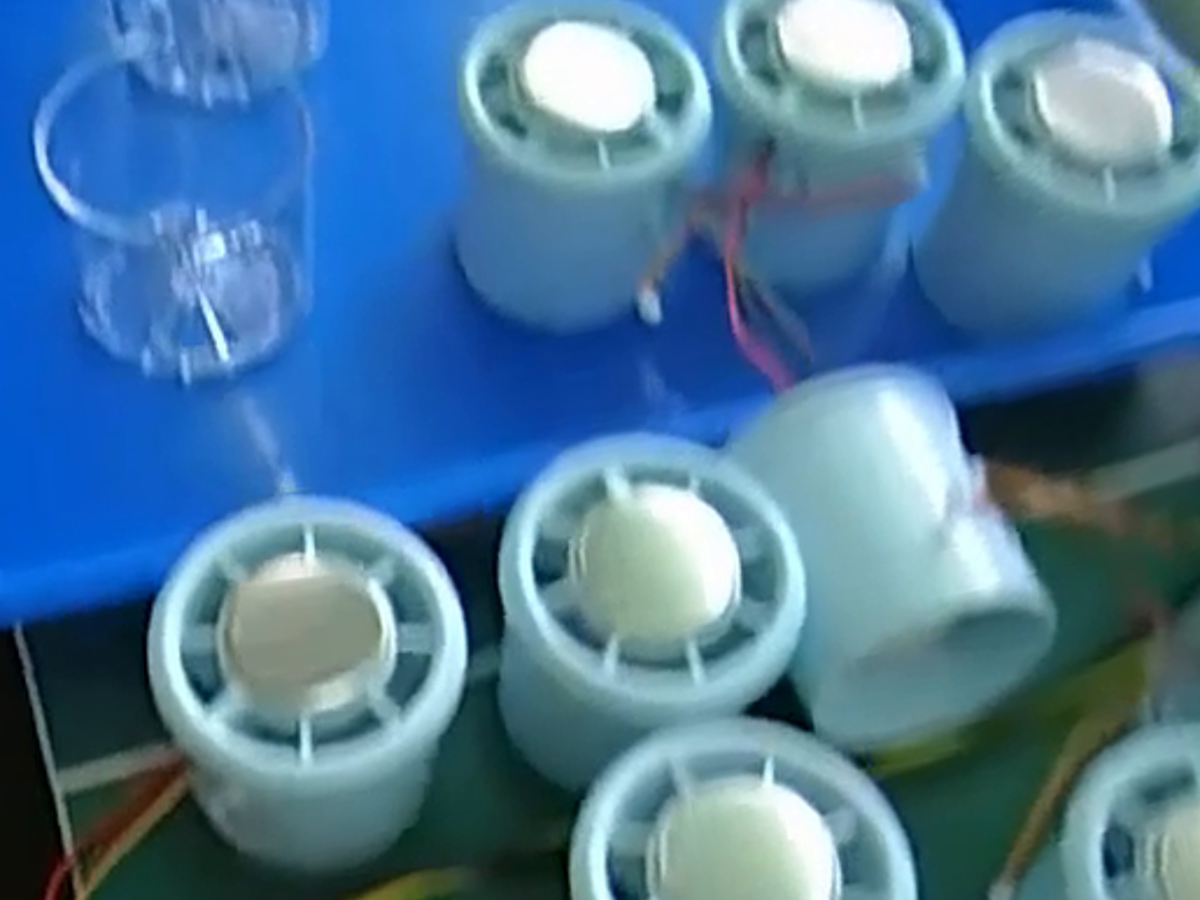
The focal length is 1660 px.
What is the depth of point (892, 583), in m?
0.310
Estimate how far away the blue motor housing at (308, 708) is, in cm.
32.3
